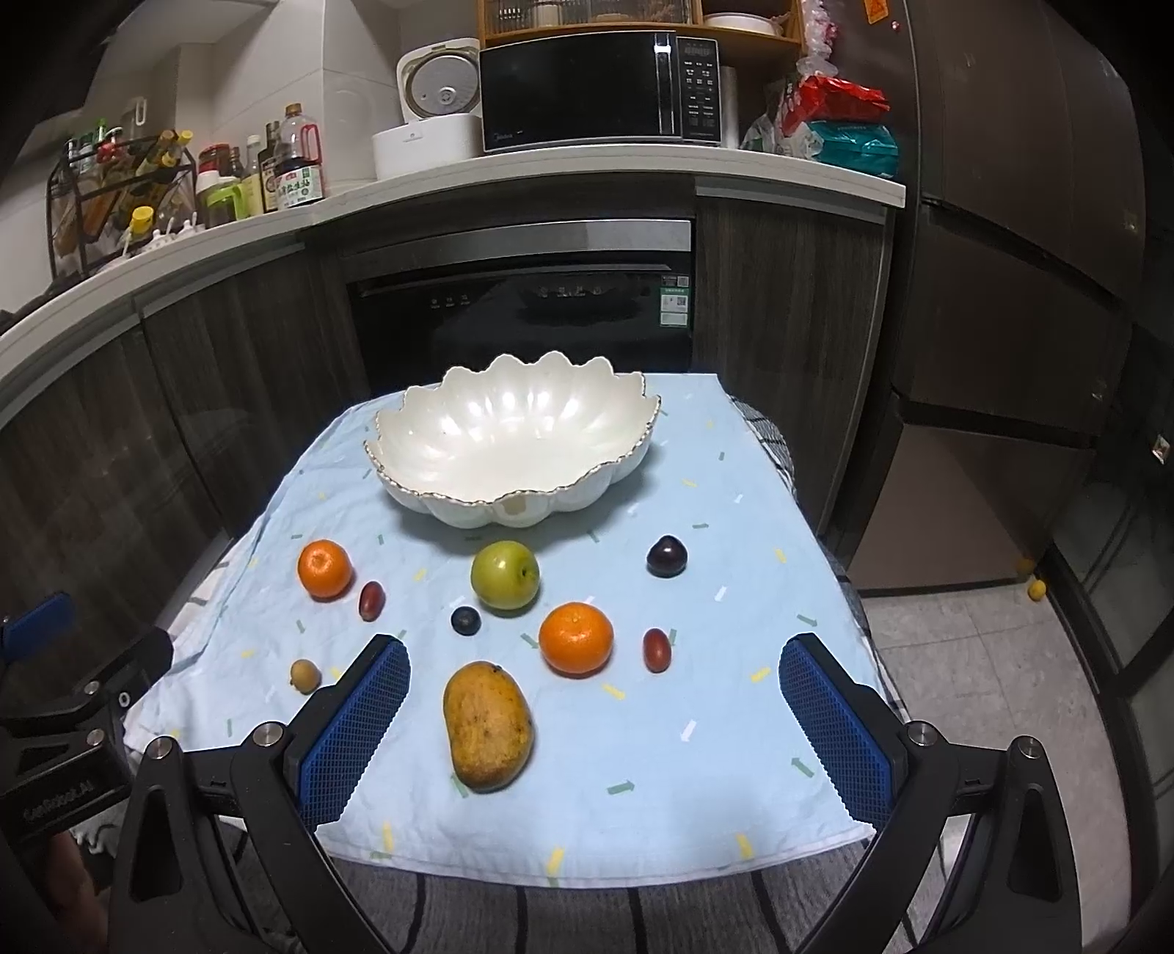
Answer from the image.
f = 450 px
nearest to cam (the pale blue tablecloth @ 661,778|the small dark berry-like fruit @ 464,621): The pale blue tablecloth.
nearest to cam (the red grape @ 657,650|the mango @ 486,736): The mango.
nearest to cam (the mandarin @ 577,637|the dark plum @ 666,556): The mandarin.
